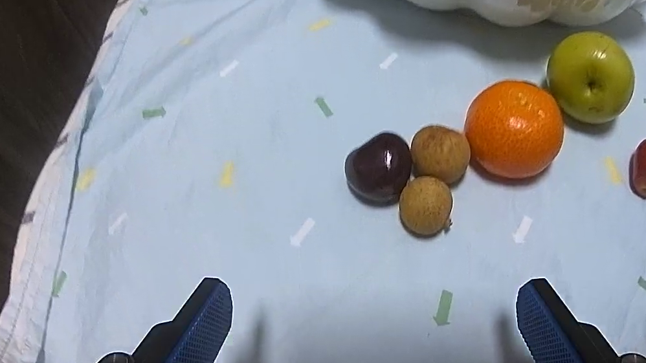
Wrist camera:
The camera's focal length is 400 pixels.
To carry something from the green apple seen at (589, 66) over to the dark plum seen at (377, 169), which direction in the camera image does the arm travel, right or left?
left

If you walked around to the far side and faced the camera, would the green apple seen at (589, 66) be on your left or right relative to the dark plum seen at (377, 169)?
left

